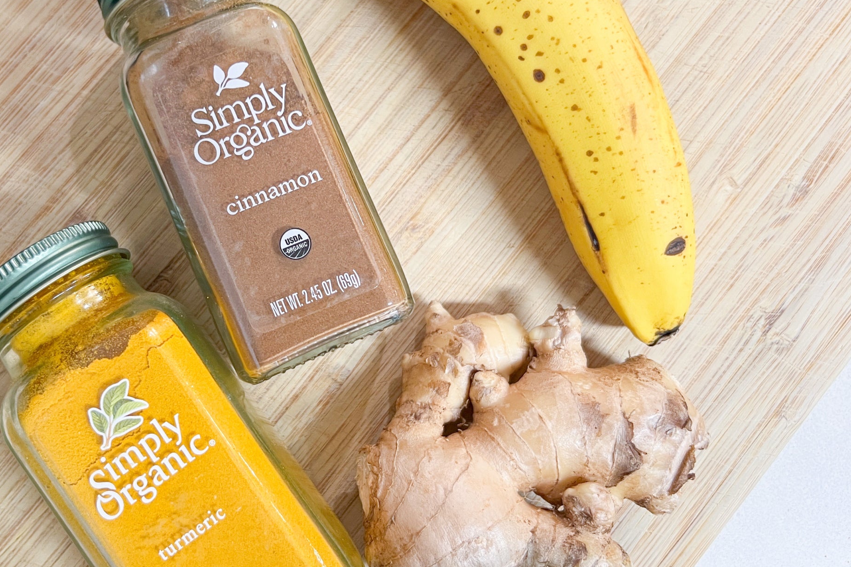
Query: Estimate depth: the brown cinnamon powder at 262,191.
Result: Along the camera's viewing axis, the brown cinnamon powder at 262,191 is 21.9 cm out.
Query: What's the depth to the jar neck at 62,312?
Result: The distance between the lens and the jar neck at 62,312 is 21.5 cm.
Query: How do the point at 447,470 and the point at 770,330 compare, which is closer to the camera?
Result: Of the two, the point at 447,470 and the point at 770,330, the one nearest the camera is the point at 447,470.
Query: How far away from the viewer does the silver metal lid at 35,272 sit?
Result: Relative to the camera, the silver metal lid at 35,272 sits at a depth of 21.0 cm.
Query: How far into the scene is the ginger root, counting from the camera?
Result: In this image, the depth of the ginger root is roughly 22.6 cm.
